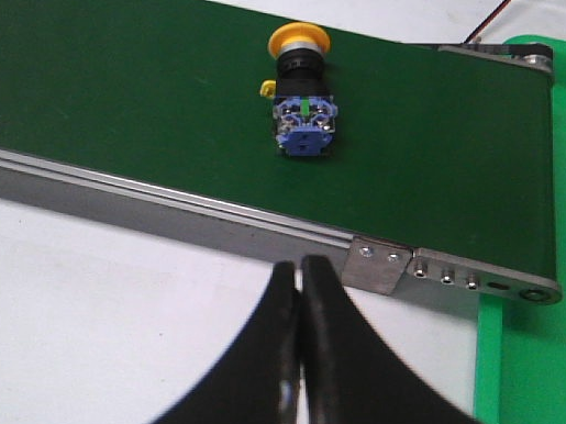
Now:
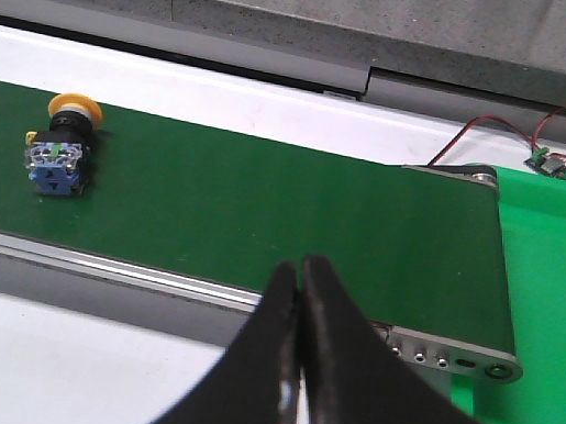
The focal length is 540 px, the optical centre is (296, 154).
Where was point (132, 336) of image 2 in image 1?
[137, 241]
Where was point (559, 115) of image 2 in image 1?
out of view
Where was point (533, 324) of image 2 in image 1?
out of view
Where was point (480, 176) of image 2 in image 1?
[533, 58]
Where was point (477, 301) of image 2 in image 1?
[518, 217]
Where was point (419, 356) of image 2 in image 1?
[446, 279]
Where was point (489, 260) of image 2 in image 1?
[536, 167]
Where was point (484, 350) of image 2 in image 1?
[521, 276]
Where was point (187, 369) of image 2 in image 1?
[197, 276]
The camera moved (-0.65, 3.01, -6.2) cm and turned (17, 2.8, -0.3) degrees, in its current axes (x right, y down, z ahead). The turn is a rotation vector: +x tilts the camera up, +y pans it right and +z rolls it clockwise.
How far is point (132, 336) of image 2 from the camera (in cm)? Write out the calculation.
In image 1: (137, 241)
Lens distortion: small
Without the rotation = (137, 241) rotated by (-17, -2.8, 0.3) degrees = (89, 421)
Disparity in y = 421 − 336 = 85 px
Pixels from centre = 421 − 154 = 267 px
Depth = (focal length × move down − pixels from centre × move ahead) / disparity = (540 × 3.01 − 267 × (-6.2)) / 85 = (1625.4 − (-1655.4)) / 85 = 3280.8 / 85 = 38.6 cm
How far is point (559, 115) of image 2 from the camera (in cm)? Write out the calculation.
In image 1: out of view, so can't triangulate
Estimated depth ≈ 58.9 cm
